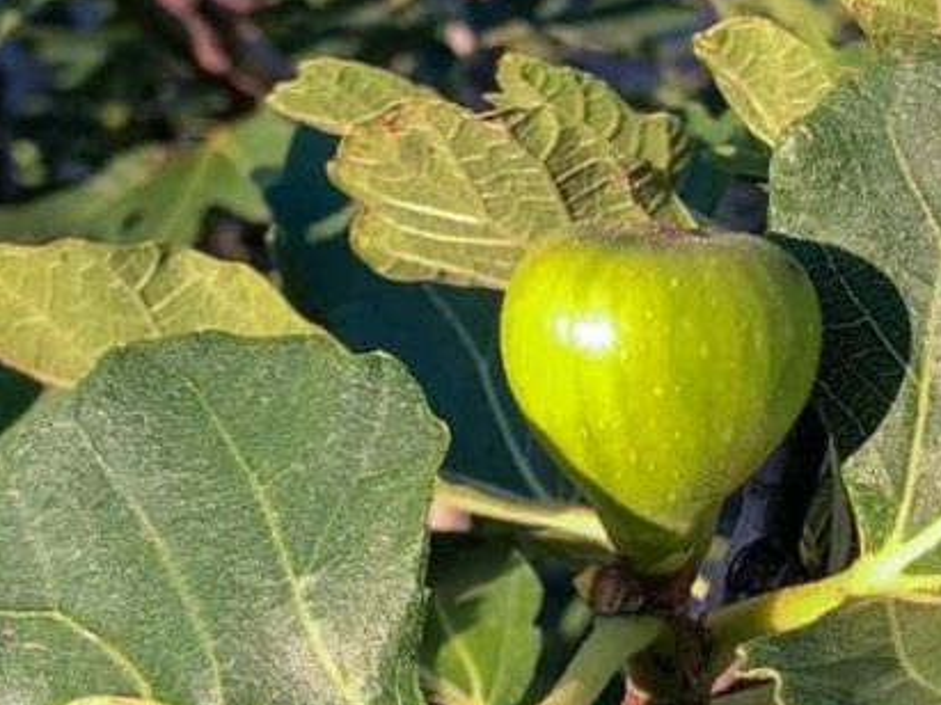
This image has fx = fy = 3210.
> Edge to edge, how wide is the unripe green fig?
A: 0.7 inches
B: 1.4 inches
B
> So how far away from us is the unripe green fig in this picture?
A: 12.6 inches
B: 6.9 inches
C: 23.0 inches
A
